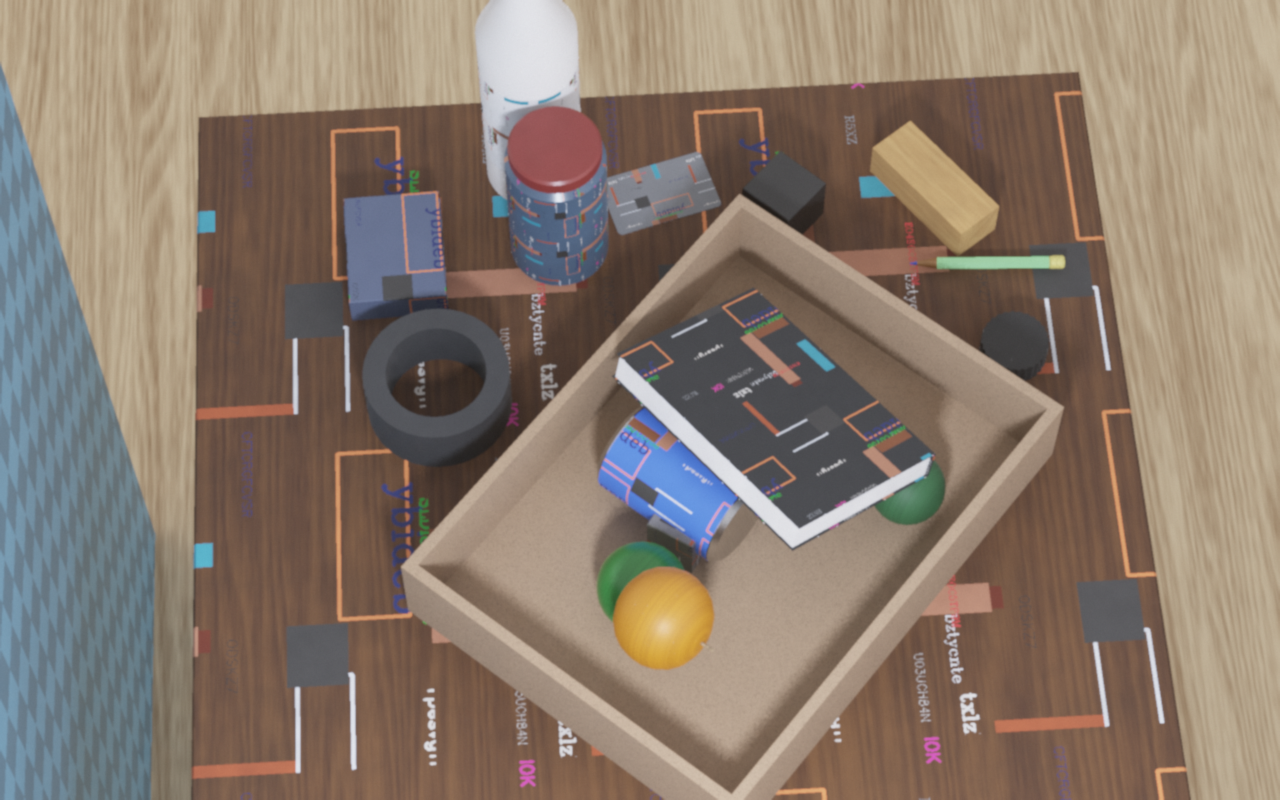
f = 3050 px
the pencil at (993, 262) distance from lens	2.38 meters.
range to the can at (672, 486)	2.22 meters.
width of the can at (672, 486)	0.06 meters.
